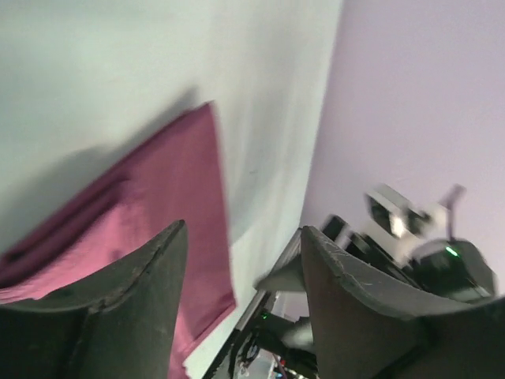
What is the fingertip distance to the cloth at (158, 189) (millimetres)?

~84mm

